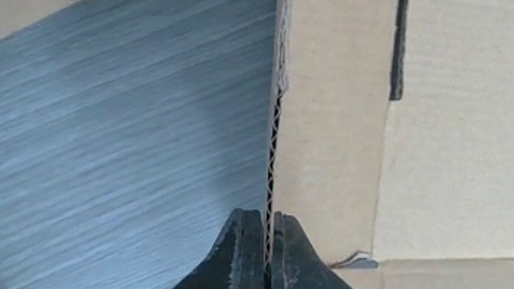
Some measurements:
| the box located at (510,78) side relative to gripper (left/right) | right |
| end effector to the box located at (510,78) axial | 3.4 inches |
